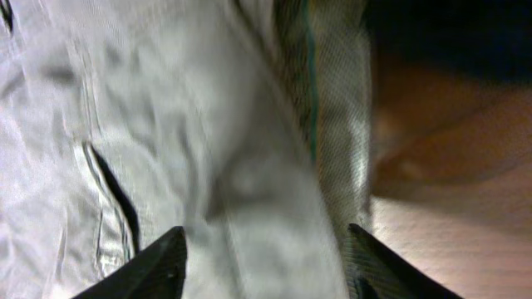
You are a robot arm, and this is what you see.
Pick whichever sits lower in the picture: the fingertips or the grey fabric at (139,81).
the fingertips
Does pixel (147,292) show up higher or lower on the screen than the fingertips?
lower
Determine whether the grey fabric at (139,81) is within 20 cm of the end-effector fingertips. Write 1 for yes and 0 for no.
1
